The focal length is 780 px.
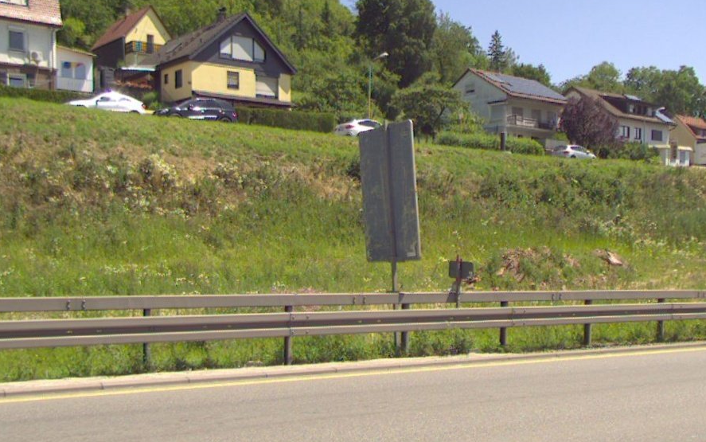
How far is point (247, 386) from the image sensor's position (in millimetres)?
8492

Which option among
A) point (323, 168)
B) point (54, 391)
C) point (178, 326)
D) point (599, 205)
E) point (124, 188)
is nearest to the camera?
point (54, 391)

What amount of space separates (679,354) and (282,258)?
16.7 m

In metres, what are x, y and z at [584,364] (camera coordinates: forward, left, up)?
(10.81, -3.16, -1.90)

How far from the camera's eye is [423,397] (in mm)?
8248

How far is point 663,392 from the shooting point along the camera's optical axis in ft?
29.4

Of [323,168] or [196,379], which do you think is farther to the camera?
[323,168]

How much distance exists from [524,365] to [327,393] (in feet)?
11.7

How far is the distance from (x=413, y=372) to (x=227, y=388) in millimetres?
2594

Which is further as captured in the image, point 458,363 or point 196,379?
point 458,363

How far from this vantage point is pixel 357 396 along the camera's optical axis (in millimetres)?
7999

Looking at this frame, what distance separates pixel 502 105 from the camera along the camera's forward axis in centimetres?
7994

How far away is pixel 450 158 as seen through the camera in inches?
1735

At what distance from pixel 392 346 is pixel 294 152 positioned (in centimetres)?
2525

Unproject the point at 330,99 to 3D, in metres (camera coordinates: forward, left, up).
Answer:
(67.95, 2.03, 9.98)

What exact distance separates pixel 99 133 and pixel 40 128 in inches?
95.5

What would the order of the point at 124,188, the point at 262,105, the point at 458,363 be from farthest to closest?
1. the point at 262,105
2. the point at 124,188
3. the point at 458,363

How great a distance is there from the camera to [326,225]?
31.0 m

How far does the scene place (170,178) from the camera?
29.2 meters

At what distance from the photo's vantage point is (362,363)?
1026 centimetres

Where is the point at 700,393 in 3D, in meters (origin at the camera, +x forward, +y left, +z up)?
(8.77, -3.84, -1.83)

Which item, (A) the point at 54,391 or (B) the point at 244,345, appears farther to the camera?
(B) the point at 244,345

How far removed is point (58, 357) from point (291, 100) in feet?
173
